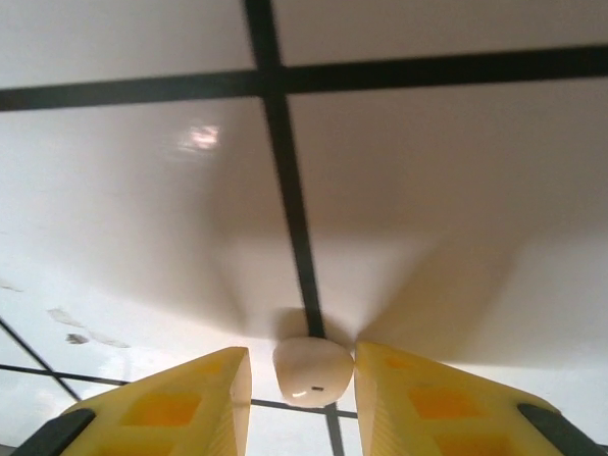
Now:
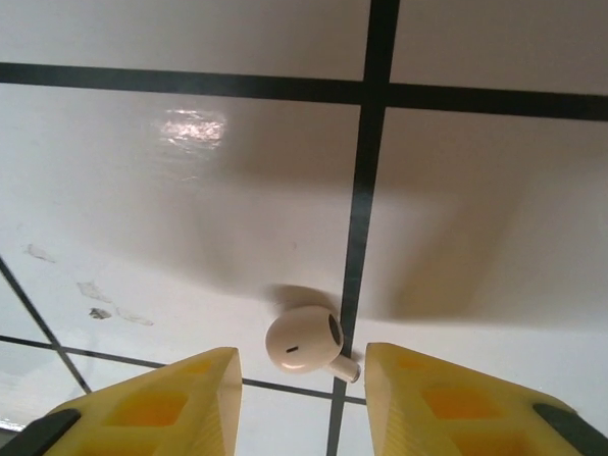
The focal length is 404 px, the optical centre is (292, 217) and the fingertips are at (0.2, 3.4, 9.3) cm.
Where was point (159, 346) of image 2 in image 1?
[144, 368]
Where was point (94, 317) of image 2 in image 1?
[72, 342]
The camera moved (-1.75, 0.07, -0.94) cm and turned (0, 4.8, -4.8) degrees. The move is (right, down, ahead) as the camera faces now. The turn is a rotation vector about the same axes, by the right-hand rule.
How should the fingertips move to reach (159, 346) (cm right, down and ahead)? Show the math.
Same point in image 1: (144, 368)
Lens distortion: small
Corrected for the turn = (144, 368) rotated by (0, -4.8, 4.8) degrees = (92, 359)
Disparity in x = 92 - 159 = -67 px
Pixels from centre = 92 - 292 = -200 px
Depth = (focal length * move right - pixels from centre * move ahead) / disparity = (404 * (-1.75) - (-200) * (-0.94)) / (-67) = (-707 - 188) / (-67) = -895 / (-67) = 13.4 cm
Right of the camera = (x - centre x) * depth / focal length = (159 - 292) * 13.4 / 404 = -4.4 cm
Down from the camera = (y - centre y) * depth / focal length = (346 - 217) * 13.4 / 404 = 4.3 cm
Offset = (right, down, depth) - fingertips = (-4.4, 4.3, 13.4) - (0.2, 3.4, 9.3) = (-4.6, 0.9, 4.1) cm
If I closed now, would that point be between the fingertips? no
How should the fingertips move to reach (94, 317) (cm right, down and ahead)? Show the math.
Same point in image 1: (72, 342)
Lens distortion: small
Corrected for the turn = (72, 342) rotated by (0, -4.8, 4.8) degrees = (15, 327)
Disparity in x = 15 - 94 = -79 px
Pixels from centre = 15 - 292 = -277 px
Depth = (focal length * move right - pixels from centre * move ahead) / disparity = (404 * (-1.75) - (-277) * (-0.94)) / (-79) = (-707 - 260.38) / (-79) = -967.38 / (-79) = 12.2 cm
Right of the camera = (x - centre x) * depth / focal length = (94 - 292) * 12.2 / 404 = -6.0 cm
Down from the camera = (y - centre y) * depth / focal length = (317 - 217) * 12.2 / 404 = 3.0 cm
Offset = (right, down, depth) - fingertips = (-6.0, 3.0, 12.2) - (0.2, 3.4, 9.3) = (-6.2, -0.4, 2.9) cm
If I closed now, would that point be between the fingertips? no
